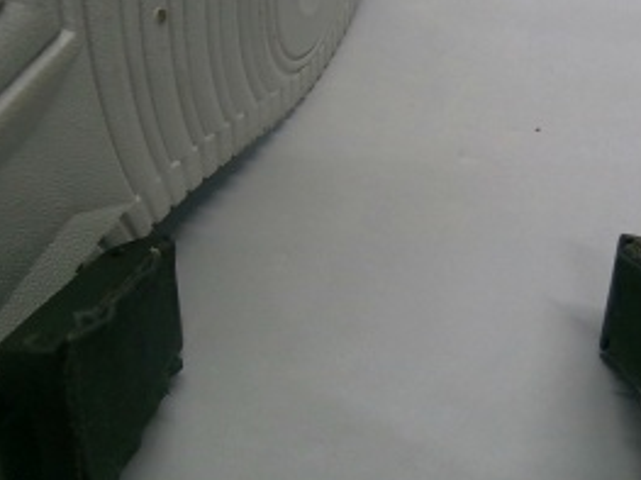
[INFO] pixel (x=622, y=276) z-depth: 8.2 centimeters.
[INFO] pixel (x=469, y=405) camera distance: 9.8 centimeters.
[INFO] distance between pixel (x=264, y=8) and pixel (x=469, y=405): 9.0 centimeters.
[INFO] farther from viewpoint pixel (x=54, y=142) vs pixel (x=193, y=164): Pixel (x=193, y=164).
[INFO] nearest to cam (pixel (x=566, y=201)|pixel (x=152, y=132)): Pixel (x=152, y=132).
